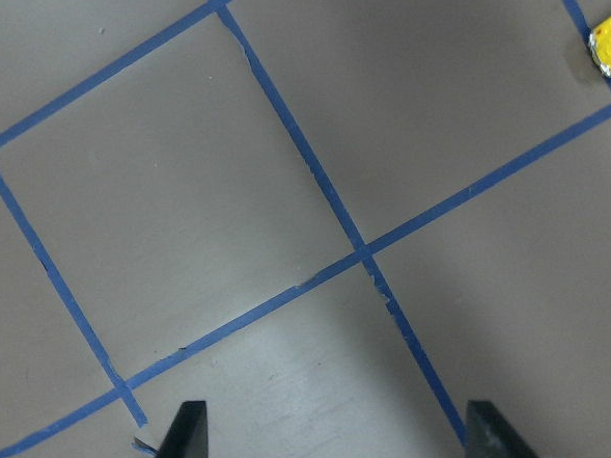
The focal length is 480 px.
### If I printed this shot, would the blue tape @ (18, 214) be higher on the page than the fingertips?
Yes

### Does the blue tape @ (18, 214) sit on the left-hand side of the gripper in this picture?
Yes

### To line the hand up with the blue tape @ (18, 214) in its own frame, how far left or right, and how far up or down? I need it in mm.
255 millimeters left and 56 millimeters up

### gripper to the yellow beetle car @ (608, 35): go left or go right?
Right

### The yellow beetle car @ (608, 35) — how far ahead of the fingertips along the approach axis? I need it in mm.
Approx. 240 millimeters

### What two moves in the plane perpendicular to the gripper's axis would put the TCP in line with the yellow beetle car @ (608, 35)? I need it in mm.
236 millimeters right and 199 millimeters up

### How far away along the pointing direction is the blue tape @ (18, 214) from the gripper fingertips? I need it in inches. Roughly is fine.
Approx. 10 inches

